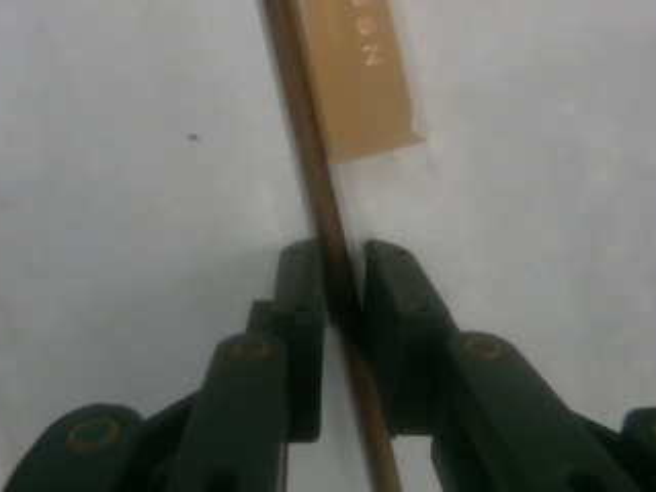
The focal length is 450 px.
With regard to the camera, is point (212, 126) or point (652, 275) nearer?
point (212, 126)

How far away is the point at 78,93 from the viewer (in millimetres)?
94

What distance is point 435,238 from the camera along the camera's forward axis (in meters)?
0.112

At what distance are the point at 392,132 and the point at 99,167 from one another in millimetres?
68

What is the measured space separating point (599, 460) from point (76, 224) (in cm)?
10.4

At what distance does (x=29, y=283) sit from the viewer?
0.331 ft

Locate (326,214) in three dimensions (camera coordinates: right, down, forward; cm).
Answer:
(0.0, -0.7, 10.5)

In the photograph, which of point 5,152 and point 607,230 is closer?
point 5,152

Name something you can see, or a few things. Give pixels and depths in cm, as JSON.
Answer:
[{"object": "thin brown wooden chopstick", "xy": [312, 165], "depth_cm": 10.4}]

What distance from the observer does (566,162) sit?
0.370 ft

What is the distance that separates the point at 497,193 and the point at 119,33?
0.094 m

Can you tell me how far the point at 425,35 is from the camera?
0.102 m

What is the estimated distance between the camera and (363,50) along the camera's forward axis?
0.099 meters

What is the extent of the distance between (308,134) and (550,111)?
0.059 metres

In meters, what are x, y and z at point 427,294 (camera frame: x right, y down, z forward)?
(0.017, 0.008, 0.076)

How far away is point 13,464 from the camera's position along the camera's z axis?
109 mm

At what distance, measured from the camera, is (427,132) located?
10.6 centimetres
